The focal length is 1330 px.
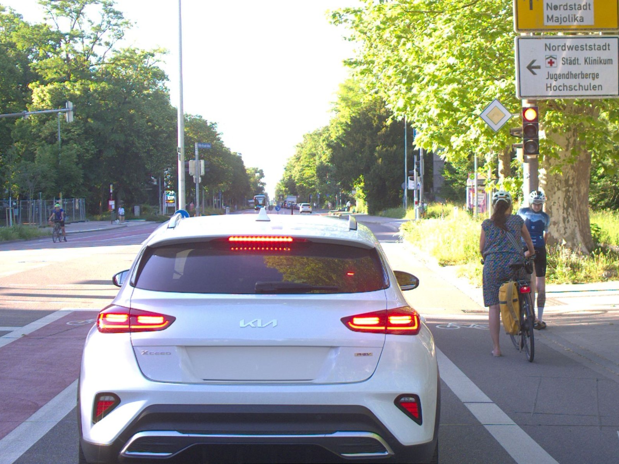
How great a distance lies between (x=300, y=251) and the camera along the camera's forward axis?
21.4ft

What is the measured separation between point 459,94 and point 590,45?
2.54m

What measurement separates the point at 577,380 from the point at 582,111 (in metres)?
14.4

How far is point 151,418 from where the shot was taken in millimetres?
6226

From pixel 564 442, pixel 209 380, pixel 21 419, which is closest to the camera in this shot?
pixel 209 380

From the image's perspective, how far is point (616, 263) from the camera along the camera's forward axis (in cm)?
2494

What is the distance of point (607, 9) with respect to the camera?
22.2 m

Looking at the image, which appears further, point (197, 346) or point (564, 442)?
point (564, 442)

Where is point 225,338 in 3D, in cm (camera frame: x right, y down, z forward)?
(-39, 49, 610)

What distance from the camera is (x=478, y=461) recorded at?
8191mm

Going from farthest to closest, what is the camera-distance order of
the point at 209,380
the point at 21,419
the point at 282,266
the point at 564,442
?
the point at 21,419
the point at 564,442
the point at 282,266
the point at 209,380

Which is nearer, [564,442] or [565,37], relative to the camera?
[564,442]

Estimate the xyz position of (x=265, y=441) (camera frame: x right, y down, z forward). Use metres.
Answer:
(-0.20, 0.94, 6.02)

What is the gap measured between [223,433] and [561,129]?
2052 cm

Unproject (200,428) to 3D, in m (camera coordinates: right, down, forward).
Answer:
(-0.48, 0.87, 5.90)

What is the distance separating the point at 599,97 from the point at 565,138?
3374 millimetres

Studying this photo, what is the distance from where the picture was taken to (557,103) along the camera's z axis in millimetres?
25488

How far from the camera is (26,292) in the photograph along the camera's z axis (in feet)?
74.9

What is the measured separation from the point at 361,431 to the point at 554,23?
17.0m

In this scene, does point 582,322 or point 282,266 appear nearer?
point 282,266

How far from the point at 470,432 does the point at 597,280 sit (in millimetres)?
15665

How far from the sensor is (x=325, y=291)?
622 centimetres

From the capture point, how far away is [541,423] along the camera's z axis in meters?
9.60
